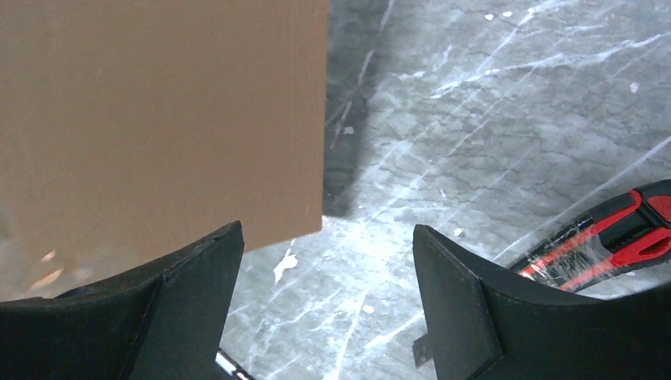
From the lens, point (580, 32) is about twenty centimetres away.
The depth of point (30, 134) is sixteen centimetres.
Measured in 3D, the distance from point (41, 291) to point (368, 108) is twenty-three centimetres.
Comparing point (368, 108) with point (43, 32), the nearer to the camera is point (43, 32).
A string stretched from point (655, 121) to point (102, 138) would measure thirty centimetres.
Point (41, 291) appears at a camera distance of eighteen centimetres.
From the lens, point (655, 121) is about nineteen centimetres away.
